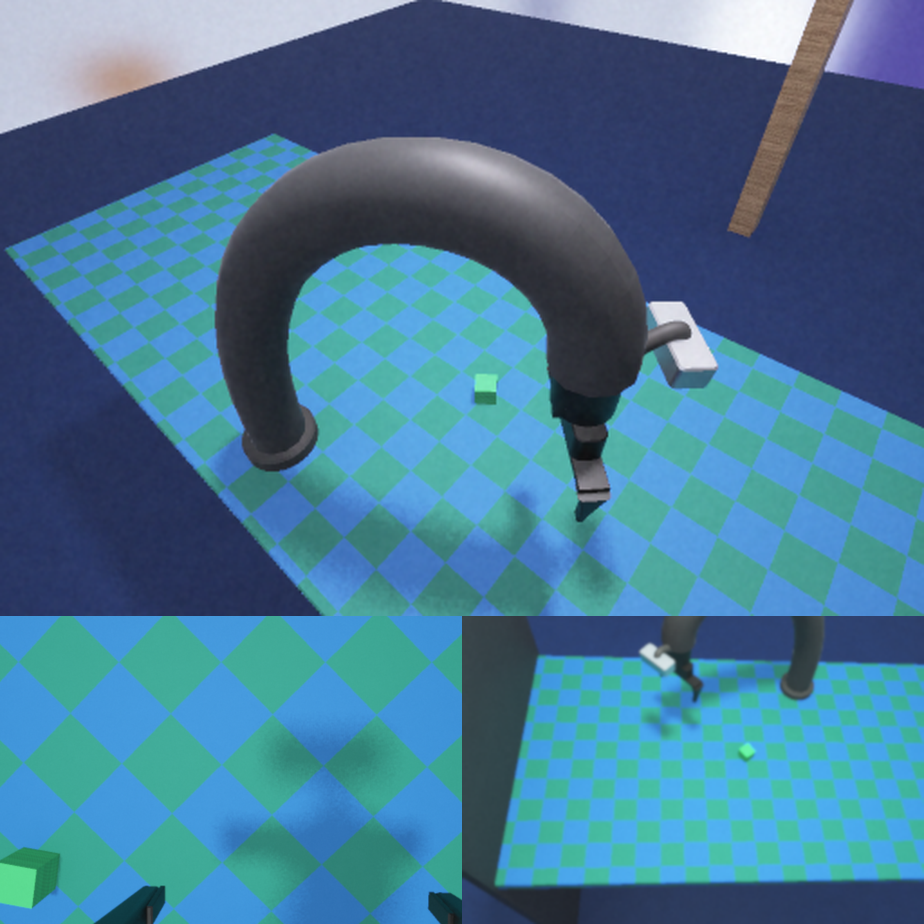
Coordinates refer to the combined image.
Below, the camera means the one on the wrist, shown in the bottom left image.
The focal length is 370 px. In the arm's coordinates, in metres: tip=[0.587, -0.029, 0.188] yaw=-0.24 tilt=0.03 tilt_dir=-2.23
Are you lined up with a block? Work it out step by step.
Block: at (25, 877)
Spot straight below the gripper: (285, 801)
Gap right in the image ≈ -0.174 m
Gap up in the image ≈ -0.049 m
Image right, in the arm's axes = (cos(yaw), sin(yaw)) = (cos(-0.24), sin(-0.24)) = (0.971, -0.238)
Image up, in the arm's axes = (-sin(yaw), cos(yaw)) = (0.238, 0.971)
Move = gap right × image right + gap up × image up = -0.174 × (0.971, -0.238) + (-0.049) × (0.238, 0.971) = (-0.181, -0.006) m
Goal = tip + move = (0.587, -0.029) + (-0.181, -0.006) = (0.406, -0.035) m
Length of the move = √((-0.181)² + (-0.006)²) = 0.181 m
Lined up (within 0.02 m)? 0.181 ≥ 0.02, so no
